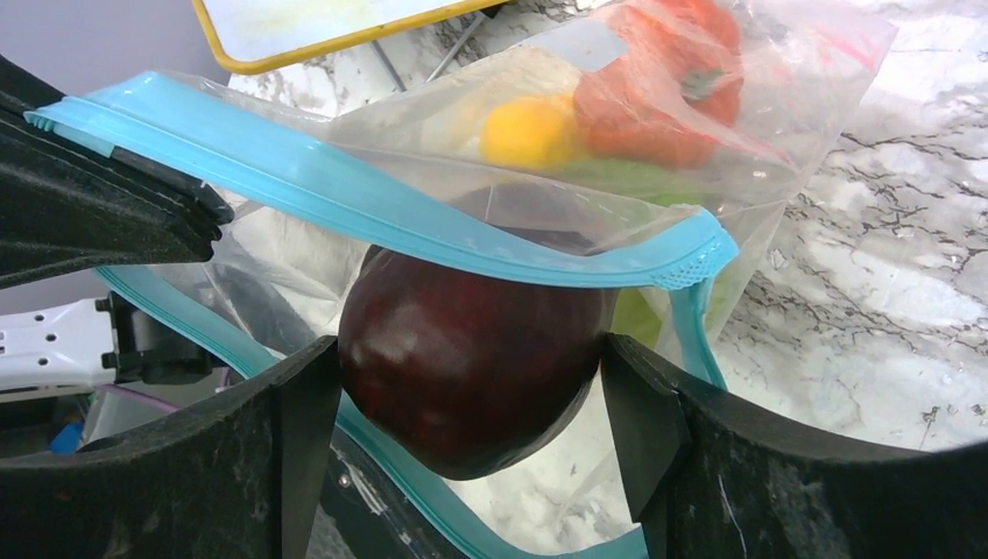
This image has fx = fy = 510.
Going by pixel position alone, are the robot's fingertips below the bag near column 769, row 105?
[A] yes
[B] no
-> A
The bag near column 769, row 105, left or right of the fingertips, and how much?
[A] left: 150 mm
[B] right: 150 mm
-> B
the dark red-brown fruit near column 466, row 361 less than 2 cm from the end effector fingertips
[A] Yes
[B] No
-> B
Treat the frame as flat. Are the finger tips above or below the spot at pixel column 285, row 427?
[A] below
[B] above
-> B
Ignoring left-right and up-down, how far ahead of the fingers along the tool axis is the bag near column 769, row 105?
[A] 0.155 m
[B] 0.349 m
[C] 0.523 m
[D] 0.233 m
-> A
